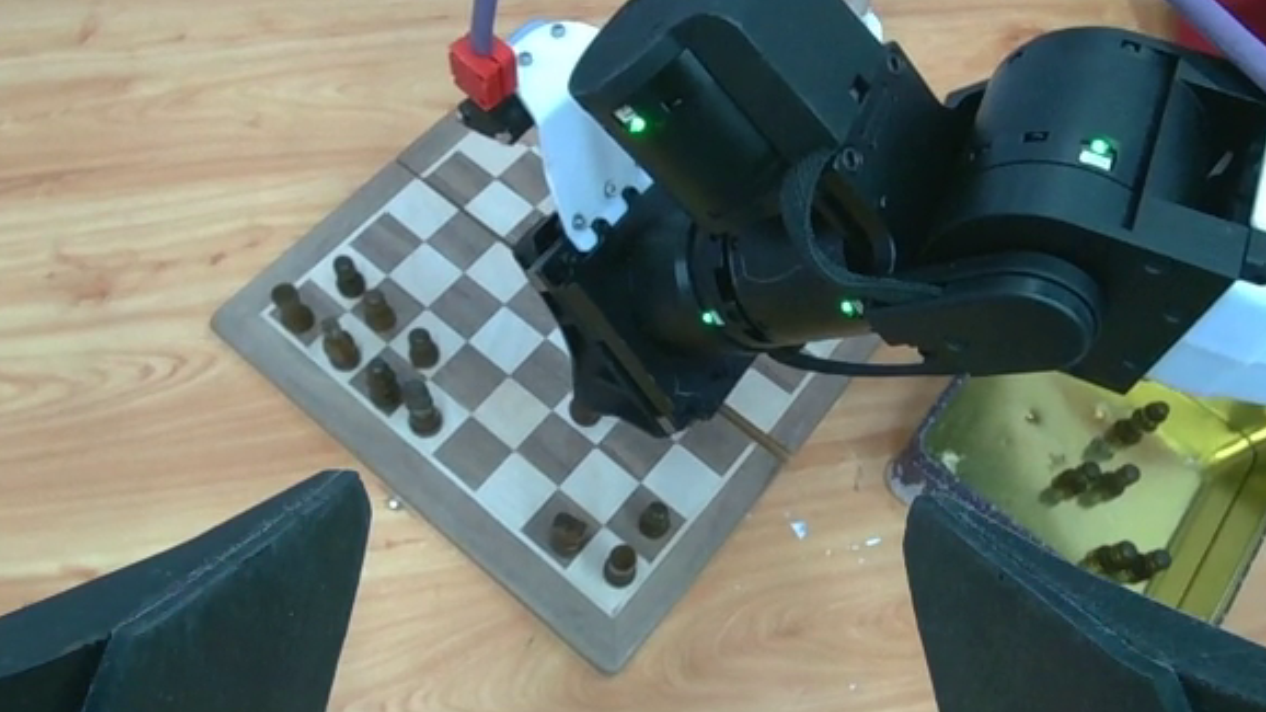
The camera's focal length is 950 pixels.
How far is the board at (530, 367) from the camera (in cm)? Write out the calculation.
Actual span ≈ 28.8 cm
Endpoints: (337, 208), (730, 533)
Span in pixels = √((730 - 337)² + (533 - 208)²) = 510 px
Depth = focal length · actual span / span in pixels = 950 · 28.8 / 510 = 53.6 cm
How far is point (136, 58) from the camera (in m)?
0.605
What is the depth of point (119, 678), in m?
0.080
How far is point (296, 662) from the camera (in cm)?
12.2
